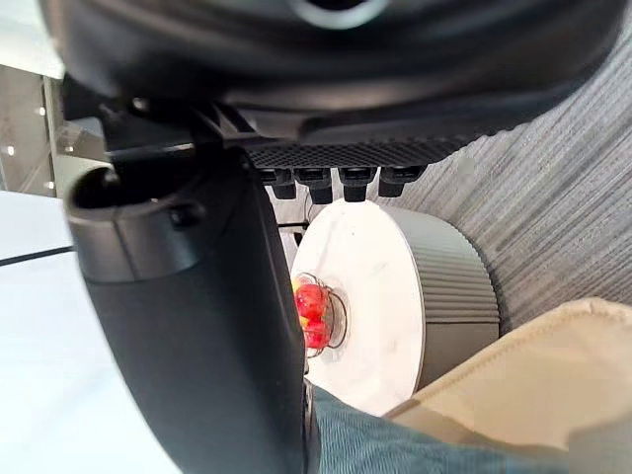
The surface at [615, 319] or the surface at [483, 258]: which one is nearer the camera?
the surface at [615, 319]
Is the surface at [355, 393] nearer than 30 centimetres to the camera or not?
no
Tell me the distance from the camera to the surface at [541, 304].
roughly 61.4 centimetres
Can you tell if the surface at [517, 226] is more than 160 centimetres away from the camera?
no
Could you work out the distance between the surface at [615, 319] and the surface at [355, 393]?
roughly 53.0 centimetres
